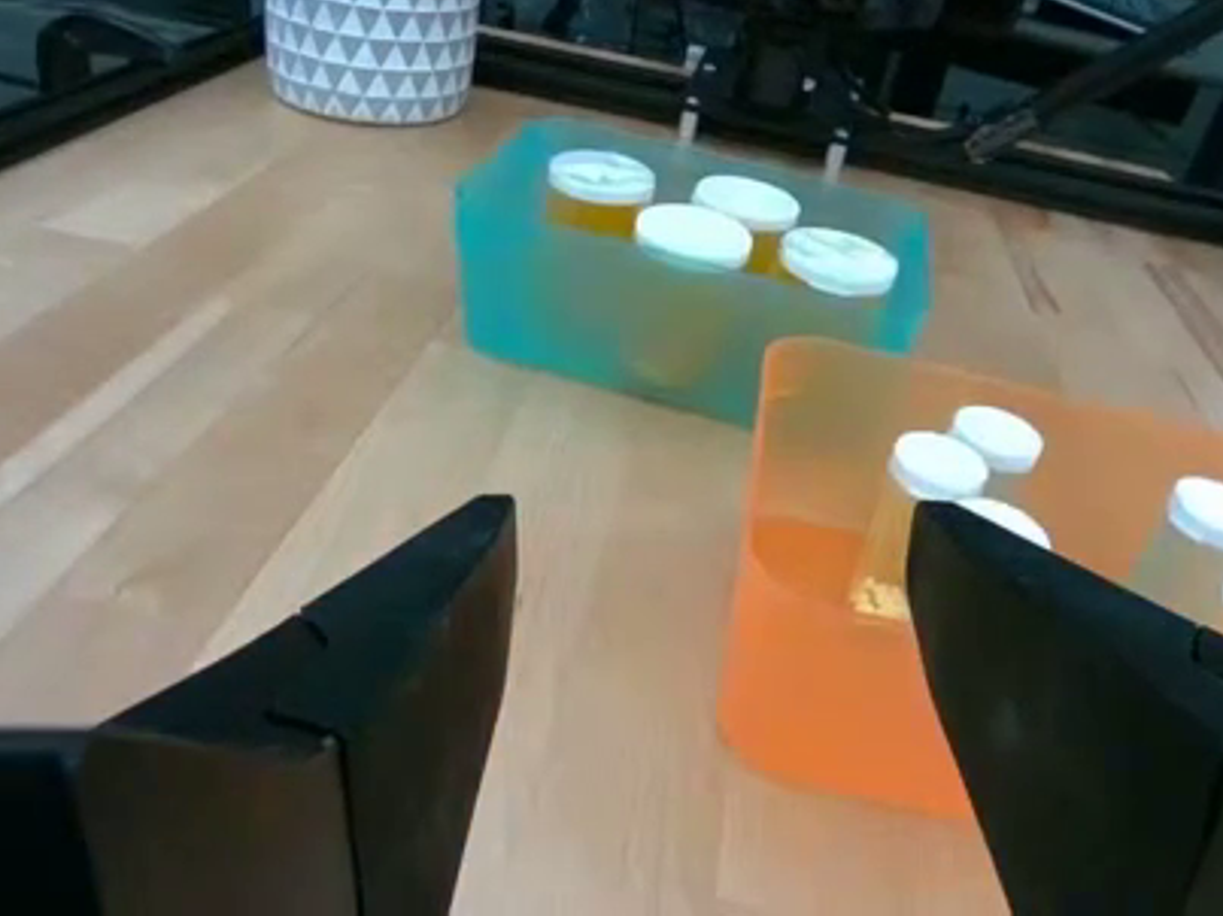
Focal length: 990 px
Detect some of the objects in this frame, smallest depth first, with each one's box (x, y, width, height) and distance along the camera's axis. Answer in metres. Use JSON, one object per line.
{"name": "white-capped bottle", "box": [950, 406, 94, 94], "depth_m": 0.286}
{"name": "white-capped bottle", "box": [625, 203, 128, 191], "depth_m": 0.366}
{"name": "white-capped bottle", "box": [780, 227, 118, 73], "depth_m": 0.371}
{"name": "teal plastic bin", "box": [455, 118, 474, 307], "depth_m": 0.378}
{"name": "white-capped bottle", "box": [546, 149, 110, 91], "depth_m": 0.401}
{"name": "white-capped bottle", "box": [692, 173, 109, 103], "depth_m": 0.407}

